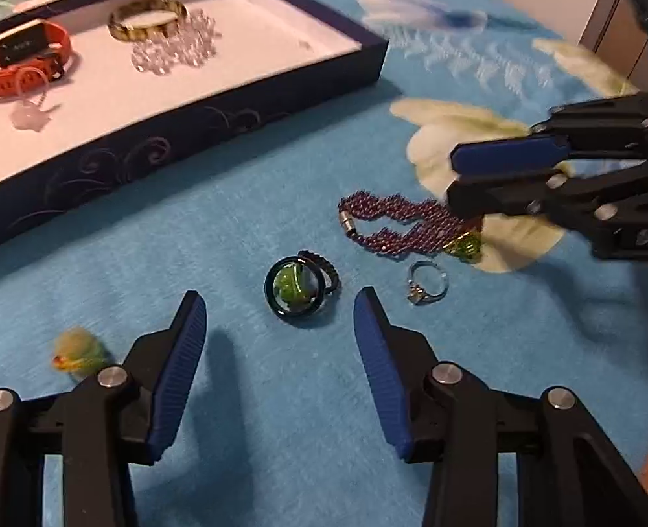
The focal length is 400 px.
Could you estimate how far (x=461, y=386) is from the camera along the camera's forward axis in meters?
0.079

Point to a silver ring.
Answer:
(426, 286)

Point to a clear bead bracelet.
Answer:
(175, 52)

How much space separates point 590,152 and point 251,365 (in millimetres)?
182

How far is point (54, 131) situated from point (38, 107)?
0.099 feet

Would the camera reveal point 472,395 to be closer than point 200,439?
Yes

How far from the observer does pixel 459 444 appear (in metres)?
0.064

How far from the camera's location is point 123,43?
21.7cm

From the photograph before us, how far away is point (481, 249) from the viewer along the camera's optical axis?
17.7 cm

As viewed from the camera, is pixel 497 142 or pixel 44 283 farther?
pixel 497 142

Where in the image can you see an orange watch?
(26, 62)

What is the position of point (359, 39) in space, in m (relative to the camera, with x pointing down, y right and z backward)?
(-0.142, 0.026, -0.227)

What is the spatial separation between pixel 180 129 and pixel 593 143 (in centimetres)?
19.8

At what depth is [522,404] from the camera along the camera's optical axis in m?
0.079

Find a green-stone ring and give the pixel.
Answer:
(299, 287)

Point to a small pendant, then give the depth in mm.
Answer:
[28,114], 167 mm

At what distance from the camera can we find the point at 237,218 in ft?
0.531

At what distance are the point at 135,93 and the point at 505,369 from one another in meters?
0.230

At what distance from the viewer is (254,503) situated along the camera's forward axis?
106 millimetres

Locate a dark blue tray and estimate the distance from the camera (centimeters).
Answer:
[120, 163], 14.7 centimeters

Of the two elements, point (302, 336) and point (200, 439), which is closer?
point (200, 439)

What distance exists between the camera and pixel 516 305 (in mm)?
164

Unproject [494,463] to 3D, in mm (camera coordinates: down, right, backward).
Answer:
(36, 30, -59)
